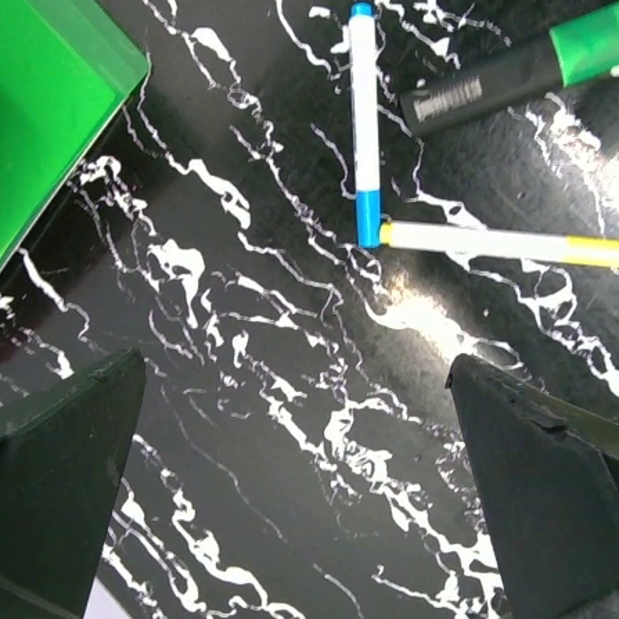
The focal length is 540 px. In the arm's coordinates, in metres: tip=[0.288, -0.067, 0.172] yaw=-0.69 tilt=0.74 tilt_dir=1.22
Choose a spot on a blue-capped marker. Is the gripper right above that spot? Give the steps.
Blue-capped marker: pixel (363, 31)
Where the gripper would land: (386, 278)
Error right in the picture ≈ -0.015 m
Error up in the picture ≈ 0.128 m
Picture right, in the arm's axes = (cos(yaw), sin(yaw)) = (cos(-0.69), sin(-0.69)) = (0.771, -0.637)
Picture up, in the arm's axes = (-sin(yaw), cos(yaw)) = (0.637, 0.771)
Move = error right · picture right + error up · picture up = -0.015 · (0.771, -0.637) + 0.128 · (0.637, 0.771) = (0.070, 0.108) m
New position = tip + move = (0.288, -0.067) + (0.070, 0.108) = (0.358, 0.041) m
Distance to move = √(0.070² + 0.108²) = 0.129 m
Lined up (within 0.02 m)? 0.129 ≥ 0.02, so no
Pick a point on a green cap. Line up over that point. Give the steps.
Green cap: pixel (597, 43)
Where the gripper would land: (386, 278)
Error right in the picture ≈ 0.093 m
Error up in the picture ≈ 0.114 m
Picture right, in the arm's axes = (cos(yaw), sin(yaw)) = (cos(-0.69), sin(-0.69)) = (0.771, -0.637)
Picture up, in the arm's axes = (-sin(yaw), cos(yaw)) = (0.637, 0.771)
Move = error right · picture right + error up · picture up = 0.093 · (0.771, -0.637) + 0.114 · (0.637, 0.771) = (0.144, 0.029) m
New position = tip + move = (0.288, -0.067) + (0.144, 0.029) = (0.432, -0.038) m
Distance to move = √(0.144² + 0.029²) = 0.147 m
Lined up already (within 0.02 m)? 0.147 ≥ 0.02, so no
